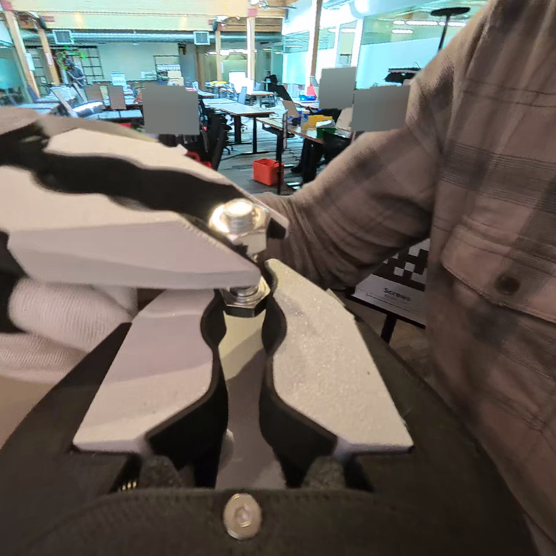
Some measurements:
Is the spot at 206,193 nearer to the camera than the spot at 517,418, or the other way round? The spot at 206,193.
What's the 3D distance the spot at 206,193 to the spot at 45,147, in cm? 7.2 centimeters.
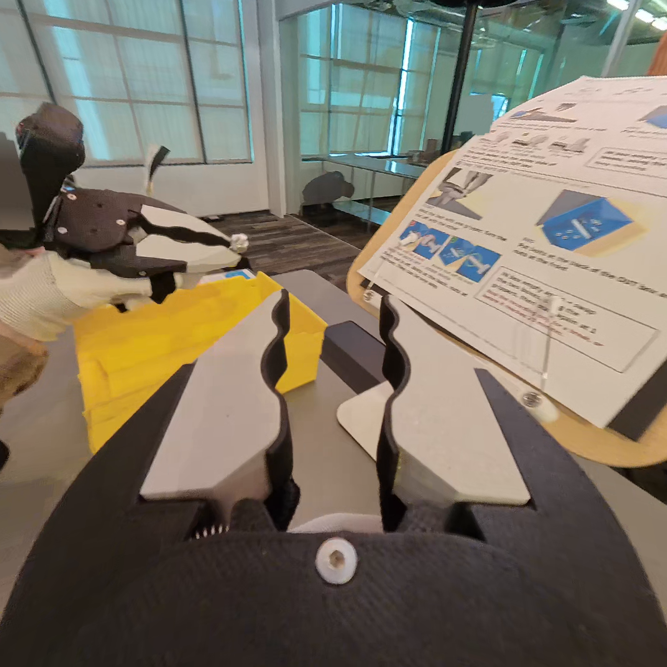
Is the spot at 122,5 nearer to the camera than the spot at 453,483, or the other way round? The spot at 453,483.
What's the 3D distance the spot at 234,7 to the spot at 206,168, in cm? 192.9 centimeters.
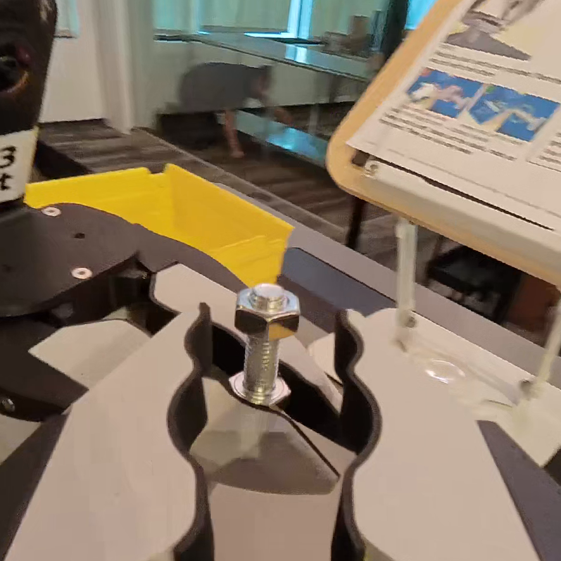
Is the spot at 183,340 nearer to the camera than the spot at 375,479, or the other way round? The spot at 375,479.
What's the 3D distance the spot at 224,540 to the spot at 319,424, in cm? 20.4 centimeters.
